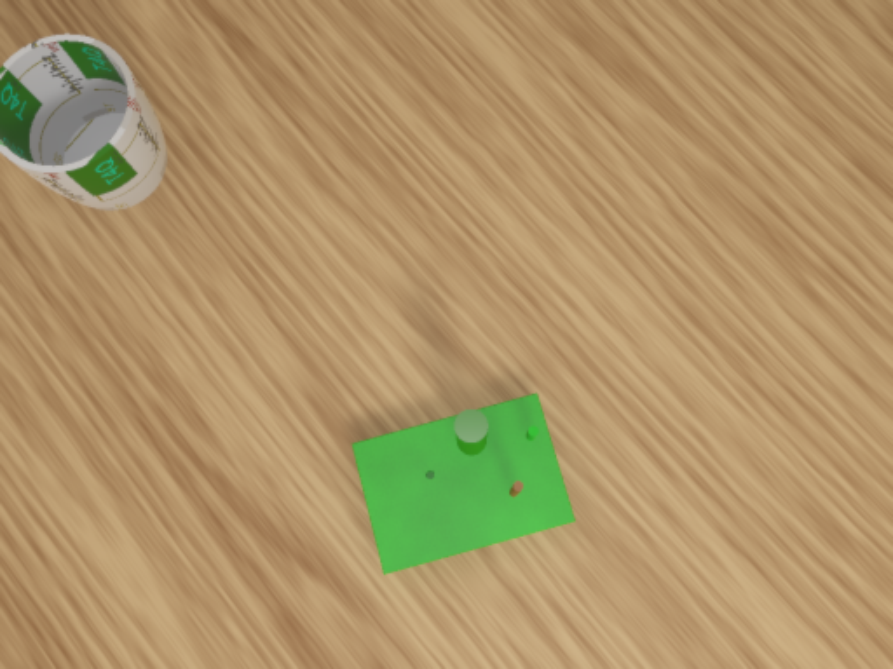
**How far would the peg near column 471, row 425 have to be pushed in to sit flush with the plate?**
53 mm

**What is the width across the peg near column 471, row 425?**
14 mm

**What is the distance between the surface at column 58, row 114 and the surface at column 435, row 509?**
272 mm

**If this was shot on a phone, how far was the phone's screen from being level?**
13°

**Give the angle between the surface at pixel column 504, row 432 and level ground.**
0°

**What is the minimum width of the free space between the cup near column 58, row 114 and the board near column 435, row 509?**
164 mm

